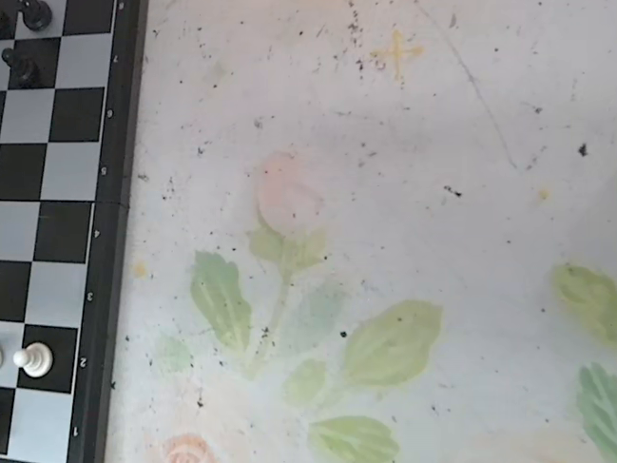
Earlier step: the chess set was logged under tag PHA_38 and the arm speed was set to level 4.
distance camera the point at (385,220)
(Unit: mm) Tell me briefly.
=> Seen from the camera, the point at (385,220) lies at a depth of 340 mm.
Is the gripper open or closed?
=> Can't tell, it isn't in view
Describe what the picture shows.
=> Black and white chess squares with a few pieces are at the left, beside a pale, scuffed surface decorated with faded flowers and green leaves.
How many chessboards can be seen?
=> Just one
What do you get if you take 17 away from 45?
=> 28
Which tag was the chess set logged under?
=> The chess set was logged under tag PHA_38.
